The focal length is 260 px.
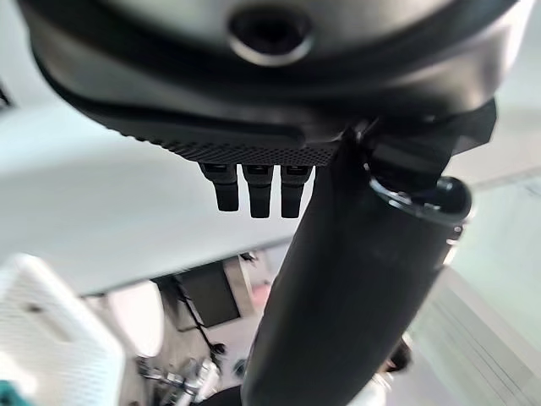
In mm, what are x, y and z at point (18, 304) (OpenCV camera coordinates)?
(-355, 121, 341)

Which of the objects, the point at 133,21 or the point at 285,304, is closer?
the point at 133,21

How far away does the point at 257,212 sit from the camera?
17.9 centimetres

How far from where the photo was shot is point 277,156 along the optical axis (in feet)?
0.276

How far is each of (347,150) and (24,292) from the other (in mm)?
462

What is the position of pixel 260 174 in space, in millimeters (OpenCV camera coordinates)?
(-11, -19, 127)

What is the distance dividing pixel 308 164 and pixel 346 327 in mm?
53

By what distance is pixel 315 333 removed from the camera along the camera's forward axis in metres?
0.074

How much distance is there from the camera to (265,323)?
8.7 centimetres

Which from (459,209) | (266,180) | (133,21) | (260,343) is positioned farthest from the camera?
(266,180)

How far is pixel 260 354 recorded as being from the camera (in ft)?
0.285

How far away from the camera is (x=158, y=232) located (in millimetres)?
379

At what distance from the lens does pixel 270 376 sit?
0.085 metres

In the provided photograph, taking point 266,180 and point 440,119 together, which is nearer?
point 440,119

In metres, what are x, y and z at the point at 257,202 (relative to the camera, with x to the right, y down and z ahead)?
(-0.017, -0.007, 0.166)

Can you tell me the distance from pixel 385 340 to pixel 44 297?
458 millimetres

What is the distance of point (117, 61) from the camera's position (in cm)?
4.4

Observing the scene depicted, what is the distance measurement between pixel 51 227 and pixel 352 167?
464 millimetres

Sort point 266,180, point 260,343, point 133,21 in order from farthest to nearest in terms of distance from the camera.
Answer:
point 266,180, point 260,343, point 133,21

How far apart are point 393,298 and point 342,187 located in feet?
0.104

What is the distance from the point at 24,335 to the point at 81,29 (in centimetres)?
51.3

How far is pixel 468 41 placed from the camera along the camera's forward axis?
41 millimetres
